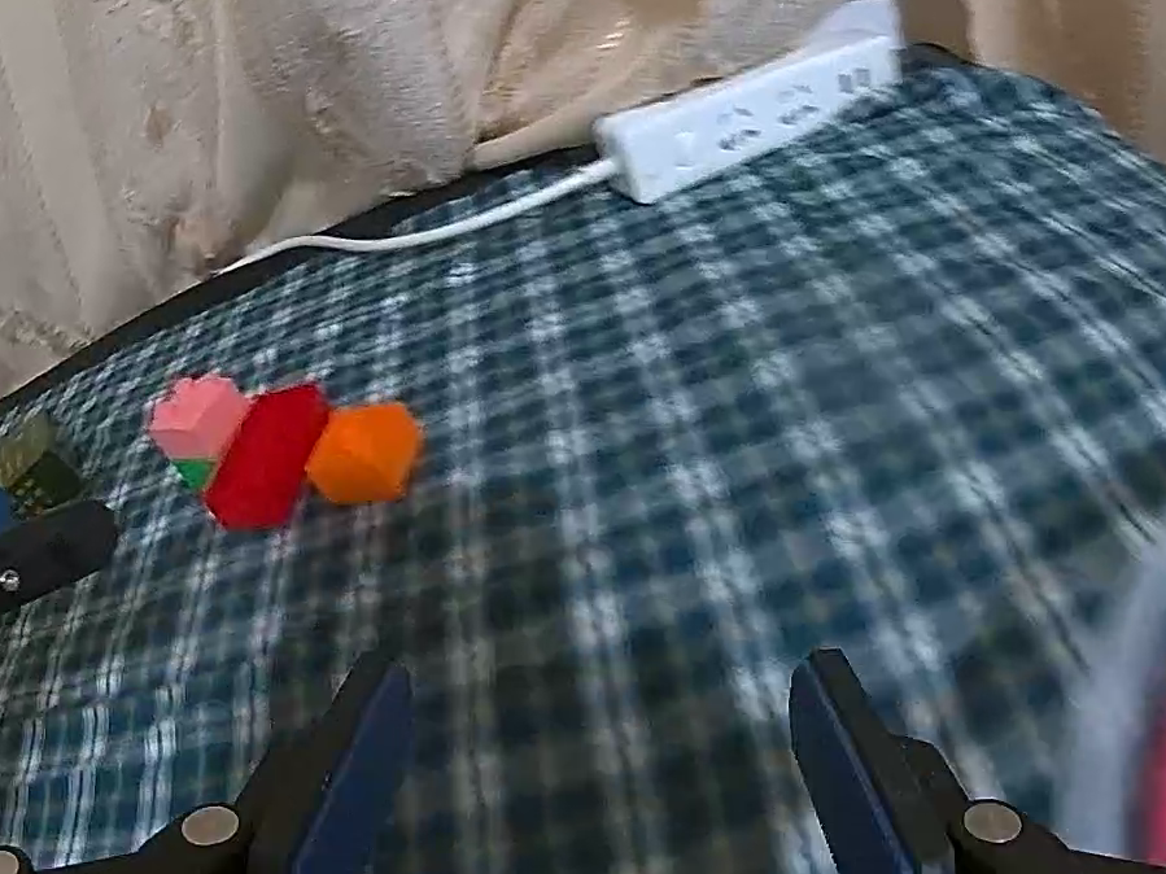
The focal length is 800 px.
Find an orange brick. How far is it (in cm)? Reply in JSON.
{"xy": [359, 462], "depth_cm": 27.4}
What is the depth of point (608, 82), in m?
0.40
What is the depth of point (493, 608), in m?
0.23
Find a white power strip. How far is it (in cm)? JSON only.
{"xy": [684, 140], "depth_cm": 38.8}
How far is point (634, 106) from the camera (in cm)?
39.1
